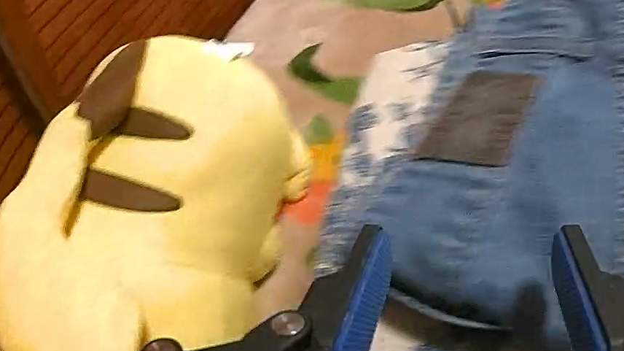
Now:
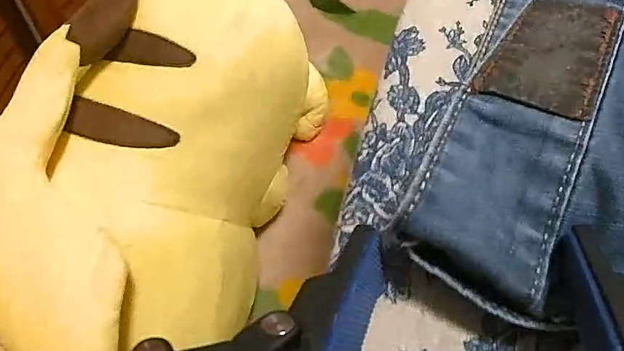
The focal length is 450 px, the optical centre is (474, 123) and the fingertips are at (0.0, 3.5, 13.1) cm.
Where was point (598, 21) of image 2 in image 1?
[517, 87]
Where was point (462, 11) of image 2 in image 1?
[409, 87]
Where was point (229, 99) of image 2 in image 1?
[223, 167]
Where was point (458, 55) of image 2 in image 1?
[404, 125]
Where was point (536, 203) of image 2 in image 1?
[463, 238]
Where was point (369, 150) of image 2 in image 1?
[337, 206]
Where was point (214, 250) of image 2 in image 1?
[218, 301]
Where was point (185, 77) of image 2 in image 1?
[183, 148]
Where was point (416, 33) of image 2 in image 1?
[372, 109]
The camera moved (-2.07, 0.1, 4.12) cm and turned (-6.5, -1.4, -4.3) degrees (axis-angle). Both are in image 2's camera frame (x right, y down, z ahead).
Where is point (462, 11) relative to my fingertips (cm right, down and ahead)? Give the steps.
In image 1: (409, 87)
Lens distortion: small
Corrected for the turn = (409, 87) rotated by (6.5, 1.4, 4.3) degrees = (424, 31)
Disparity in x = 424 - 462 = -38 px
Pixels from centre = 424 - 474 = -50 px
Depth = (focal length · move right - pixels from centre · move ahead) / disparity = (450 · (-2.07) - (-50) · 4.12) / (-38) = (-931.5 - (-206)) / (-38) = -725.5 / (-38) = 19.1 cm
Right of the camera = (x - centre x) · depth / focal length = (462 - 474) · 19.1 / 450 = -0.5 cm
Down from the camera = (y - centre y) · depth / focal length = (11 - 123) · 19.1 / 450 = -4.8 cm
From the fingertips = (right, down, depth) - fingertips = (-0.5, -4.8, 19.1) - (0.0, 3.5, 13.1) = (-0.5, -8.3, 6.0) cm
Between the fingers? no
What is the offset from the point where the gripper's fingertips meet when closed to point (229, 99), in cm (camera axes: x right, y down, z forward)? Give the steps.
In image 1: (223, 167)
Lens distortion: too large to triangulate
Depth ≈ 29.5 cm
Right of the camera ≈ -18.0 cm
Down from the camera ≈ -1.7 cm
From the fingertips = (right, down, depth) - fingertips = (-18.0, -1.7, 29.5) - (0.0, 3.5, 13.1) = (-18.0, -5.2, 16.4) cm
Between the fingers? no
